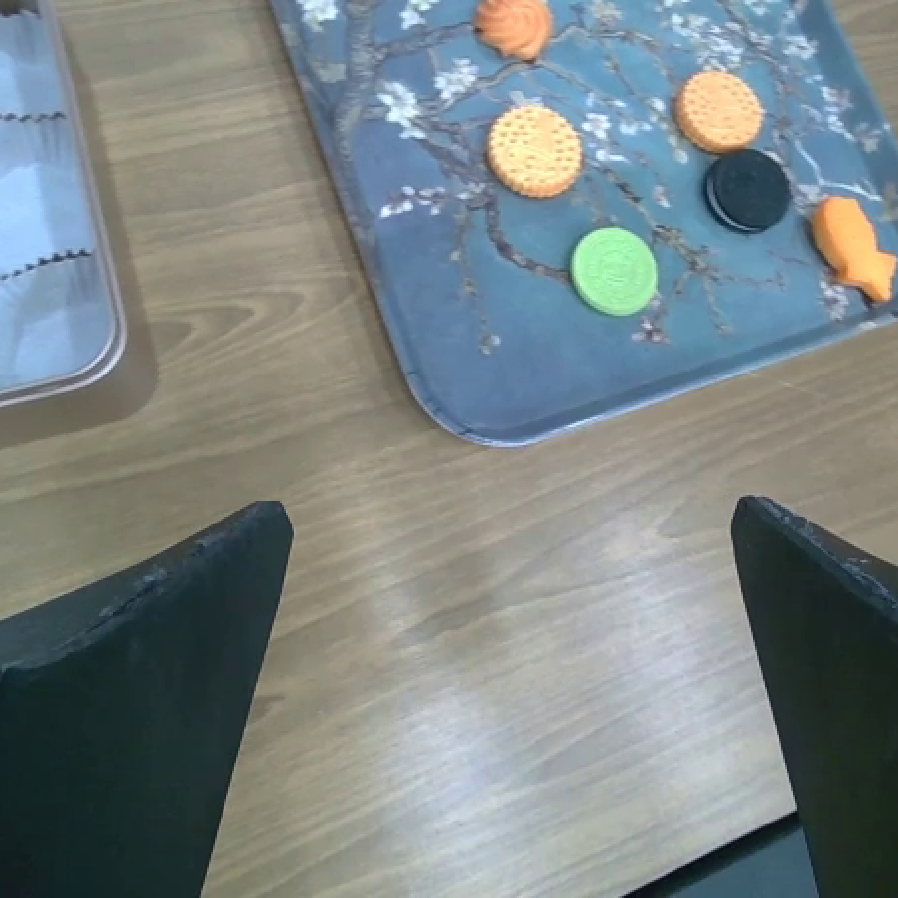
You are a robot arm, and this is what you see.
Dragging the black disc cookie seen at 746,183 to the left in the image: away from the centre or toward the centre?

Toward the centre.

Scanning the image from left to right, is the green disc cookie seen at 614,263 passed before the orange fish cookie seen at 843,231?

Yes.

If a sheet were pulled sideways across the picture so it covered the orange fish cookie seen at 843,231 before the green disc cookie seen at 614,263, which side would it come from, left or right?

Right.

